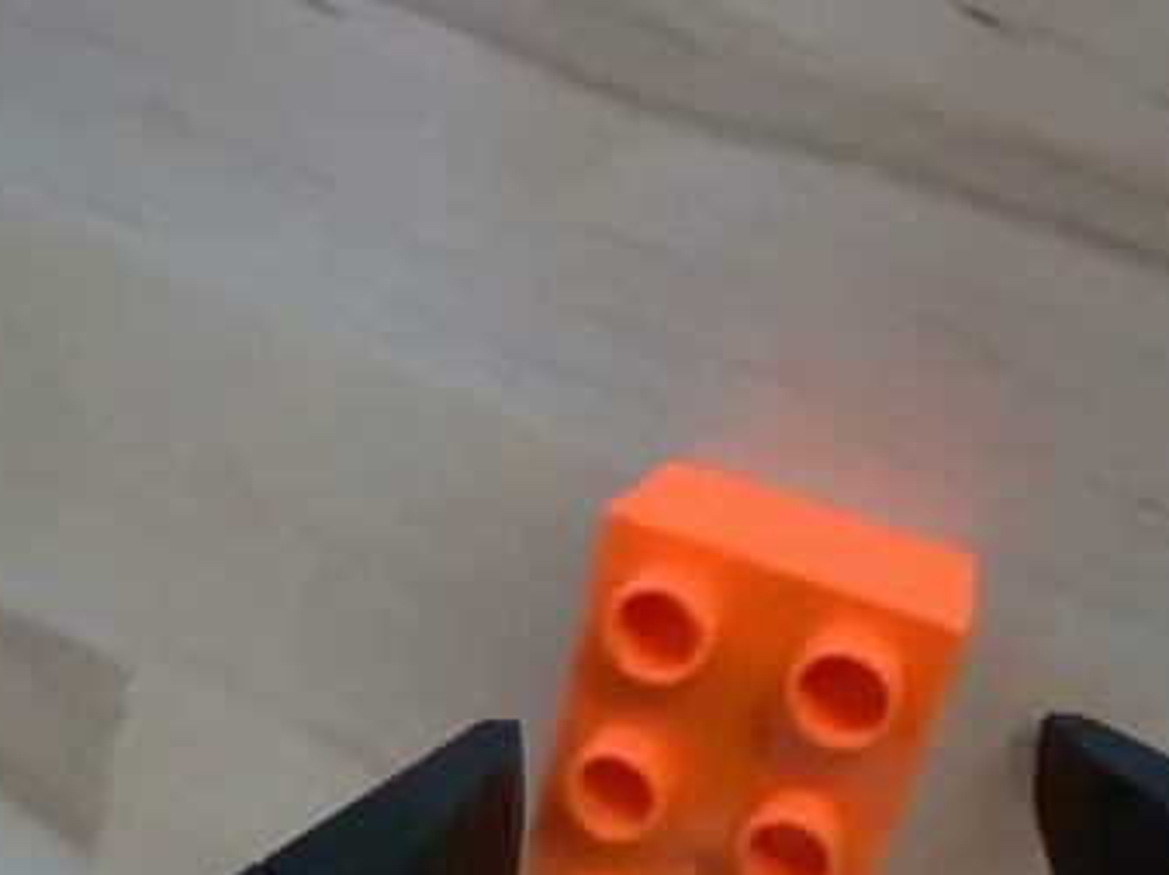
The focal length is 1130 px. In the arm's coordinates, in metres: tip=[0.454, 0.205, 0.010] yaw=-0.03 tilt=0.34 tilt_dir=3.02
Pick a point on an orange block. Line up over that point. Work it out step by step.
Orange block: pixel (779, 617)
Where the gripper would land: (796, 761)
Offset right in the picture ≈ 0.000 m
Offset up in the picture ≈ 0.019 m
Picture right, in the arm's axes = (cos(yaw), sin(yaw)) = (cos(-0.03), sin(-0.03)) = (1.000, -0.030)
Picture up, in the arm's axes = (-sin(yaw), cos(yaw)) = (0.030, 1.000)
Move = offset right × picture right + offset up × picture up = 0.000 × (1.000, -0.030) + 0.019 × (0.030, 1.000) = (0.001, 0.019) m
New position = tip + move = (0.454, 0.205) + (0.001, 0.019) = (0.455, 0.224) m
Length of the move = √(0.001² + 0.019²) = 0.019 m
Lined up already (within 0.02 m)? 0.019 < 0.02, so yes
